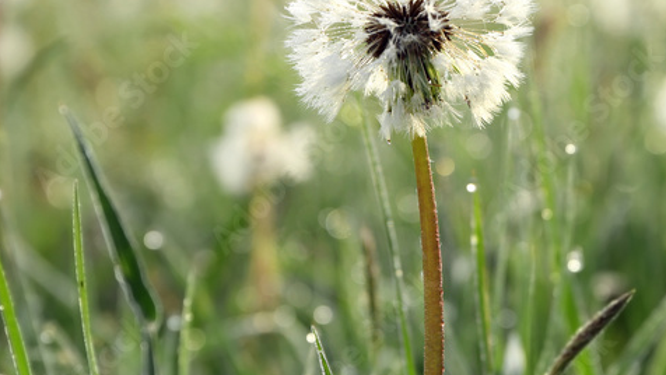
what is distance of the white dandelion puff at [412, 32] to the camera
I need it in centimeters. No need to be exact. Number only.

30

How far is the blurred dandelion seed head in background at [259, 149] to the white dandelion puff at [412, 32], in centimeters? No need to be exact. Number only.

35

Give an estimate of the distance between point [395, 23] and point [360, 62]. I need it in centimeters. No need to be exact. Number only.

1

What is the depth value of the blurred dandelion seed head in background at [259, 149], in centimeters? No need to be exact. Number only.

64

please estimate depth for point [487, 23]
I need it in centimeters. No need to be exact. Number only.

31

Estimate depth: point [319, 65]. I need it in centimeters. No need to be exact. Number only.

31

Give the depth of point [395, 23] relative to the camera. I need it in centimeters. No need to be exact. Number only.

31

